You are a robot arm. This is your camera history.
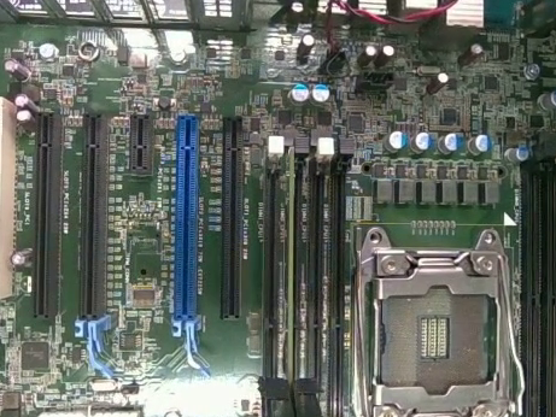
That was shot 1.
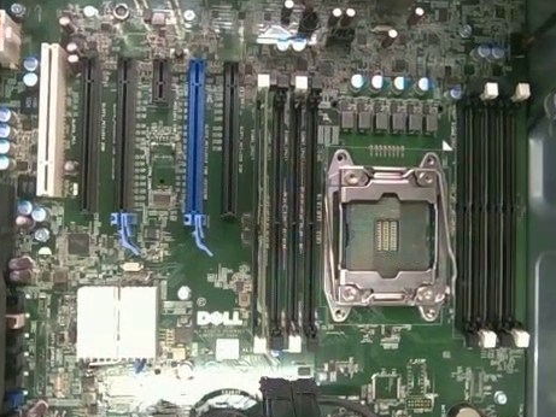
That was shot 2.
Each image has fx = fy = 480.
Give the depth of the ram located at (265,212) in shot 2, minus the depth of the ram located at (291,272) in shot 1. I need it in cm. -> 6.5
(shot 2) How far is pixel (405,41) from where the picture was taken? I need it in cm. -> 30.0
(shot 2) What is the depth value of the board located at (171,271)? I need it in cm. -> 28.0
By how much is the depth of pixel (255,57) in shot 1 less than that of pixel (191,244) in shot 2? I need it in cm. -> 5.8
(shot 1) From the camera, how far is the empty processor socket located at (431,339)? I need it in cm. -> 22.5
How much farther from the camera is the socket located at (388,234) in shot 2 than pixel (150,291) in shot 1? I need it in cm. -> 7.6
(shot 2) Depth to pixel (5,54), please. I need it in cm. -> 26.1
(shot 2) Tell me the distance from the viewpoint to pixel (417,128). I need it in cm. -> 29.4
